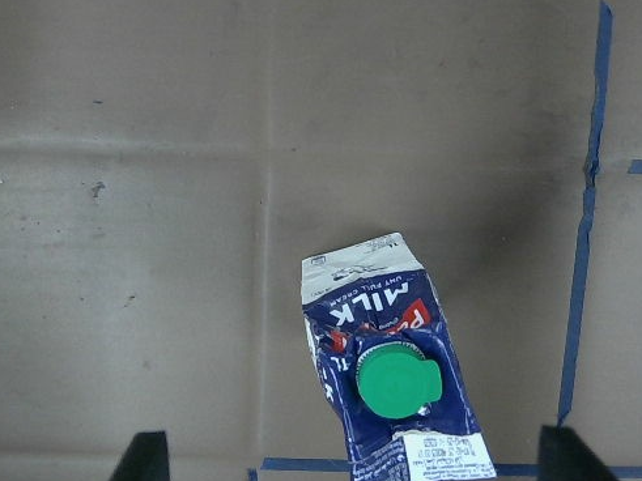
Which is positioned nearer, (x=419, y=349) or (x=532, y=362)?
(x=419, y=349)

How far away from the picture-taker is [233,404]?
1.521 feet

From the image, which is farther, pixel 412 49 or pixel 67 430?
pixel 67 430

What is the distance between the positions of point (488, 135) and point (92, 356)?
1.096 ft

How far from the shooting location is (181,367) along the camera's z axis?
45.7 cm

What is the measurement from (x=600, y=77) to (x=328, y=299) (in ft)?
0.863

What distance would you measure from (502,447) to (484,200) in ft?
0.639

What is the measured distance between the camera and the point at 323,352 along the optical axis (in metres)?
0.271

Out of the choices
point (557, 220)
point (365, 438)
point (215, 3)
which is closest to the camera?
point (365, 438)

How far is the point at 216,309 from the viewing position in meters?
0.449

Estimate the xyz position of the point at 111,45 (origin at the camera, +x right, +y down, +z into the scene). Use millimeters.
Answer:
(-145, -136, 412)

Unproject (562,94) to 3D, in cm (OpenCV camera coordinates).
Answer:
(17.2, -10.4, 42.9)

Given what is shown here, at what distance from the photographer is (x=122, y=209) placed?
0.433 metres

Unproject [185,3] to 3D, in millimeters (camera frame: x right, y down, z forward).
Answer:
(-93, -163, 409)

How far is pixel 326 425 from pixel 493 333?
14.5cm

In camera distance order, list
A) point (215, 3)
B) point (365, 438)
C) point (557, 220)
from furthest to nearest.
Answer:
point (557, 220) → point (215, 3) → point (365, 438)

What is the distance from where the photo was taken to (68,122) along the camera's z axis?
1.380 ft

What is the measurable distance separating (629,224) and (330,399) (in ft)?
0.949

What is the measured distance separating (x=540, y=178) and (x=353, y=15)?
0.178 meters

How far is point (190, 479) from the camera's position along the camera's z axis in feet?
1.555

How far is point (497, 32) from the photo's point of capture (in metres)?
0.420

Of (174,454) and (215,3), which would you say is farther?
(174,454)

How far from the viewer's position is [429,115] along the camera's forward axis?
42.9 cm
